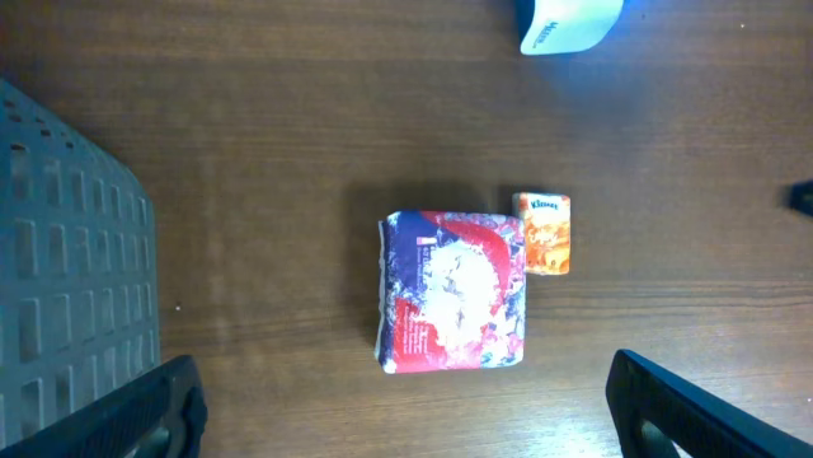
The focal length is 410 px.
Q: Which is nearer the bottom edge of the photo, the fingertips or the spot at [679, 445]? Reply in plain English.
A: The spot at [679, 445] is nearer the bottom of the photo than the fingertips.
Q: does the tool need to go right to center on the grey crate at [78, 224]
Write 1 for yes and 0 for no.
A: 0
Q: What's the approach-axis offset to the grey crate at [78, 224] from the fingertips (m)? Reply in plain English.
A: Close to 0.148 m.
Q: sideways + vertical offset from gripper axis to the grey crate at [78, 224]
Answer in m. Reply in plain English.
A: It's 0.195 m left and 0.032 m down.
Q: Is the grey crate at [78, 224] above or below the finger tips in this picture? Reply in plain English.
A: In the picture, the grey crate at [78, 224] is above the finger tips.
